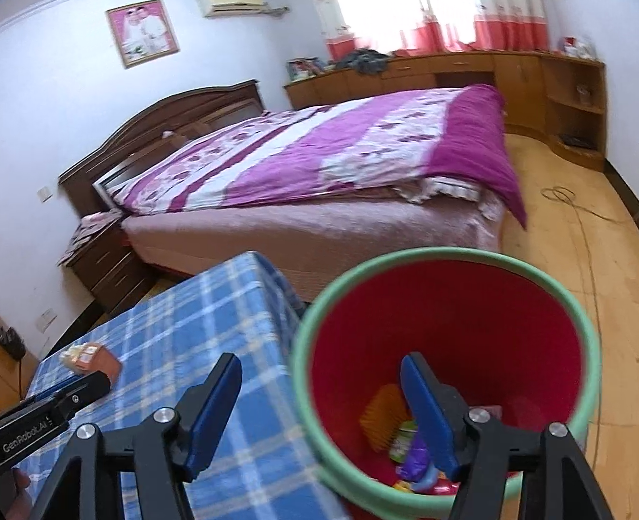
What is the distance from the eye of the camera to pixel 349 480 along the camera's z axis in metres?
0.141

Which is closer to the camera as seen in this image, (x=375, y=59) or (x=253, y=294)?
(x=253, y=294)

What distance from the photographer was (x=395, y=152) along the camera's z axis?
26.30 inches

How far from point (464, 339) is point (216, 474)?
30.4 centimetres

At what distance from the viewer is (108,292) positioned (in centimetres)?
144.2

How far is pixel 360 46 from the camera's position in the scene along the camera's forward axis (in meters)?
2.639

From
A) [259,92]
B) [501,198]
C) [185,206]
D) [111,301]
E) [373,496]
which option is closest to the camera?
[373,496]

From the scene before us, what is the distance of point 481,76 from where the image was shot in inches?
78.45

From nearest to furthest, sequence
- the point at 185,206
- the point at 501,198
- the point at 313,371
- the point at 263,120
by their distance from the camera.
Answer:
the point at 313,371, the point at 501,198, the point at 185,206, the point at 263,120

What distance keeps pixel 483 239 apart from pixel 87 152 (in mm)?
2292

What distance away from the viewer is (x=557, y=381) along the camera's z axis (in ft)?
0.586

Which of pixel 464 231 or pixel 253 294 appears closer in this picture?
pixel 253 294

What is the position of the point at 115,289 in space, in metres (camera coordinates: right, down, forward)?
(-1.255, 0.158, 1.482)

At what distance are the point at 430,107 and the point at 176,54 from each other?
7.287 ft

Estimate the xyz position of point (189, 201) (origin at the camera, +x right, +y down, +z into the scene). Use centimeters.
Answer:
(-56.4, -26.3, 117.5)

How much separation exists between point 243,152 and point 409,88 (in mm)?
1867

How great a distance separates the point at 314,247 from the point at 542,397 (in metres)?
0.614

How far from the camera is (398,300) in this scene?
305 mm

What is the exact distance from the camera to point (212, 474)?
184 millimetres

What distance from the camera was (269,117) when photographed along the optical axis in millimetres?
2396

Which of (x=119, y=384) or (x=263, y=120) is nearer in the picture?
(x=119, y=384)

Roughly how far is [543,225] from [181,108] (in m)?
2.627

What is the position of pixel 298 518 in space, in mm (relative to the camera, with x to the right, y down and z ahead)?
(-14, 176, 143)
